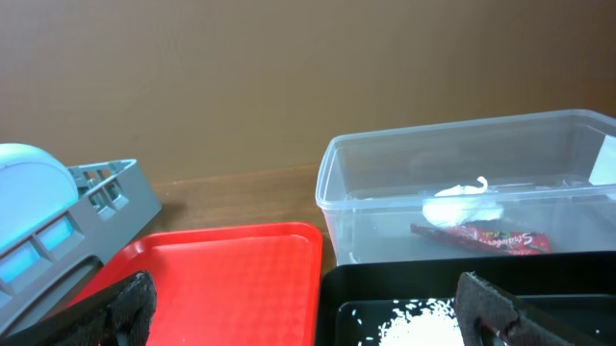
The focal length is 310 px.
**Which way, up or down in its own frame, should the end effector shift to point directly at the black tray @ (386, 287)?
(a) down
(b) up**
(a)

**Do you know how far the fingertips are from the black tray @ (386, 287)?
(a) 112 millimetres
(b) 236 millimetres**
(b)

